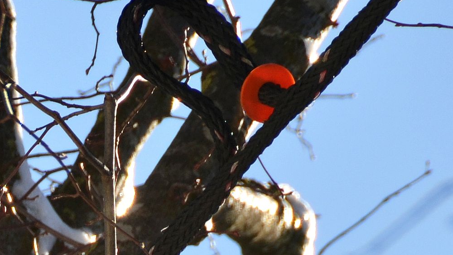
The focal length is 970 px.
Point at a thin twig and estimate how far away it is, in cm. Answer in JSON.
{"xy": [373, 211], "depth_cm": 134.1}
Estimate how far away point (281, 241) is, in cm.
157.4
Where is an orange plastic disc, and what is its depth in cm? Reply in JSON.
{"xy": [256, 85], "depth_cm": 91.9}
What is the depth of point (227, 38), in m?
0.94
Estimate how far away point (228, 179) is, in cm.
85.6
